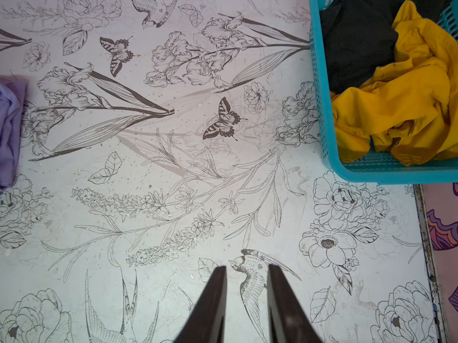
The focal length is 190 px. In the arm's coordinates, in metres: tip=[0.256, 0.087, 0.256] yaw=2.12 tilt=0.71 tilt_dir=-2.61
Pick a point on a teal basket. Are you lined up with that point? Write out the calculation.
Teal basket: at (422, 173)
Spot straight below the gripper: (245, 236)
Gap right in the image ~ 0.234 m
Gap up in the image ~ 0.083 m
Image right, in the arm's axes = (cos(yaw), sin(yaw)) = (cos(2.12), sin(2.12)) = (-0.522, 0.853)
Image up, in the arm's axes = (-sin(yaw), cos(yaw)) = (-0.853, -0.522)
Move = gap right * image right + gap up * image up = 0.234 * (-0.522, 0.853) + 0.083 * (-0.853, -0.522) = (-0.193, 0.156) m
Goal = tip + move = (0.256, 0.087) + (-0.193, 0.156) = (0.063, 0.243) m
Distance to move = sqrt((-0.193)**2 + 0.156**2) = 0.248 m
Lined up (within 0.02 m)? 0.248 >= 0.02, so no
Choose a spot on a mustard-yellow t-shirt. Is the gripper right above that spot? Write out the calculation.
Mustard-yellow t-shirt: at (407, 113)
Spot straight below the gripper: (245, 236)
Gap right in the image ~ 0.227 m
Gap up in the image ~ 0.164 m
Image right, in the arm's axes = (cos(yaw), sin(yaw)) = (cos(2.12), sin(2.12)) = (-0.522, 0.853)
Image up, in the arm's axes = (-sin(yaw), cos(yaw)) = (-0.853, -0.522)
Move = gap right * image right + gap up * image up = 0.227 * (-0.522, 0.853) + 0.164 * (-0.853, -0.522) = (-0.258, 0.108) m
Goal = tip + move = (0.256, 0.087) + (-0.258, 0.108) = (-0.002, 0.195) m
Distance to move = sqrt((-0.258)**2 + 0.108**2) = 0.280 m
Lined up (within 0.02 m)? 0.280 >= 0.02, so no
